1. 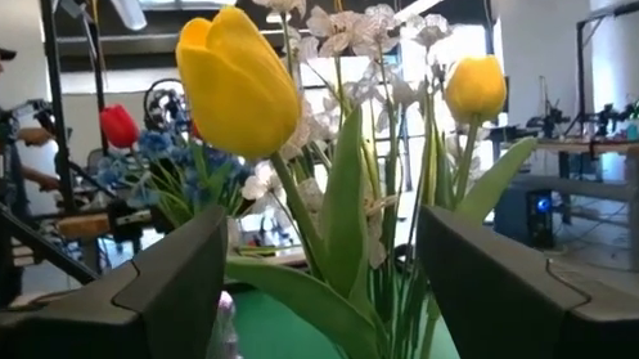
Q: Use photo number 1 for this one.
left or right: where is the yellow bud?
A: Right
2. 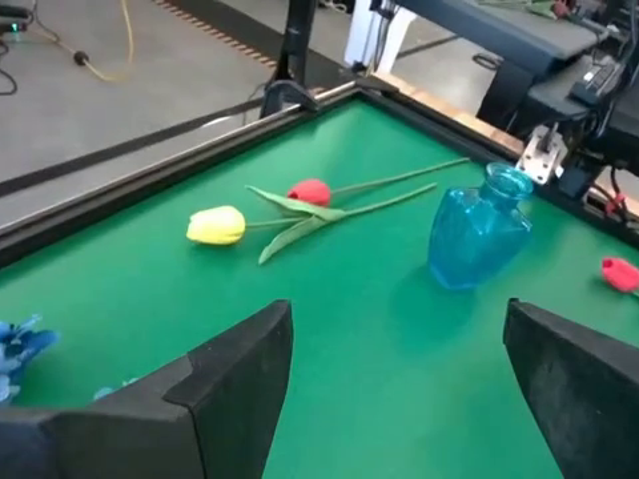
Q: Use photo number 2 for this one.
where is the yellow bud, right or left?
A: Left
